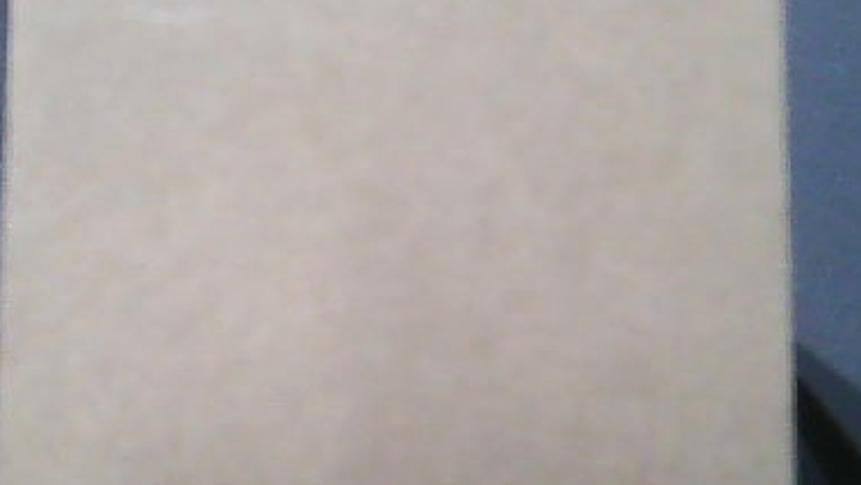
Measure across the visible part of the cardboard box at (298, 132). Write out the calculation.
Actual size ≈ 5.5 cm
Edges: (7, 132), (786, 132)
Size in the image = 786 − 7 = 779 px
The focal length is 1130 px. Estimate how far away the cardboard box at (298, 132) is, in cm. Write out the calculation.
Distance from the camera = focal length × actual size / size in the image = 1130 × 5.5 / 779 = 8.0 cm
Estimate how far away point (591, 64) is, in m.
0.079
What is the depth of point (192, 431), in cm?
8.0
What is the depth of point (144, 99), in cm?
8.2
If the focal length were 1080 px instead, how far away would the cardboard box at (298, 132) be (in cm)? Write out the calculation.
Distance from the camera = focal length × actual size / size in the image = 1080 × 5.5 / 779 = 7.6 cm
